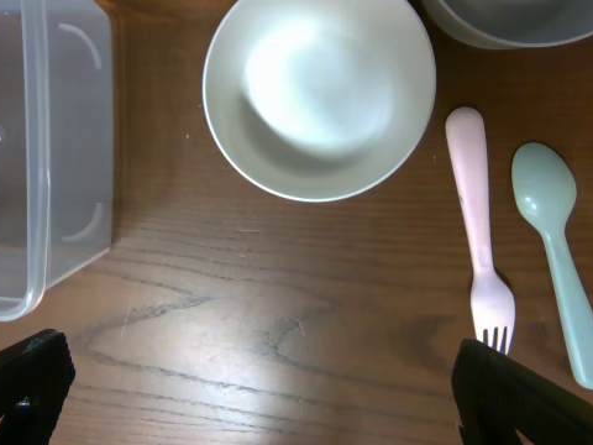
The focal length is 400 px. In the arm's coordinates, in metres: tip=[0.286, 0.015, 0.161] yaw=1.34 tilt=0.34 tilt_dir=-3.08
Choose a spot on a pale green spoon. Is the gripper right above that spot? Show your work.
Pale green spoon: pixel (559, 249)
Where the gripper would land: (283, 247)
Error right in the picture ≈ 0.168 m
Error up in the picture ≈ 0.005 m
Picture right, in the arm's axes = (cos(yaw), sin(yaw)) = (cos(1.34), sin(1.34)) = (0.229, 0.973)
Picture up, in the arm's axes = (-sin(yaw), cos(yaw)) = (-0.973, 0.229)
Move = error right · picture right + error up · picture up = 0.168 · (0.229, 0.973) + 0.005 · (-0.973, 0.229) = (0.034, 0.165) m
Goal = tip + move = (0.286, 0.015) + (0.034, 0.165) = (0.320, 0.180) m
Length of the move = √(0.034² + 0.165²) = 0.168 m
Lined up (within 0.02 m)? 0.168 ≥ 0.02, so no
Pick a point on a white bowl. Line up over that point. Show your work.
White bowl: pixel (320, 92)
Where the gripper would land: (283, 247)
Error right in the picture ≈ 0.022 m
Error up in the picture ≈ 0.100 m
Picture right, in the arm's axes = (cos(yaw), sin(yaw)) = (cos(1.34), sin(1.34)) = (0.229, 0.973)
Picture up, in the arm's axes = (-sin(yaw), cos(yaw)) = (-0.973, 0.229)
Move = error right · picture right + error up · picture up = 0.022 · (0.229, 0.973) + 0.100 · (-0.973, 0.229) = (-0.092, 0.044) m
Goal = tip + move = (0.286, 0.015) + (-0.092, 0.044) = (0.194, 0.059) m
Length of the move = √((-0.092)² + 0.044²) = 0.102 m
Lined up to begin with (within 0.02 m)? 0.102 ≥ 0.02, so no
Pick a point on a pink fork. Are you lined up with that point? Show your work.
Pink fork: pixel (478, 223)
Where the gripper would land: (283, 247)
Error right in the picture ≈ 0.120 m
Error up in the picture ≈ 0.020 m
Picture right, in the arm's axes = (cos(yaw), sin(yaw)) = (cos(1.34), sin(1.34)) = (0.229, 0.973)
Picture up, in the arm's axes = (-sin(yaw), cos(yaw)) = (-0.973, 0.229)
Move = error right · picture right + error up · picture up = 0.120 · (0.229, 0.973) + 0.020 · (-0.973, 0.229) = (0.008, 0.121) m
Goal = tip + move = (0.286, 0.015) + (0.008, 0.121) = (0.294, 0.136) m
Length of the move = √(0.008² + 0.121²) = 0.121 m
Lined up (within 0.02 m)? 0.121 ≥ 0.02, so no
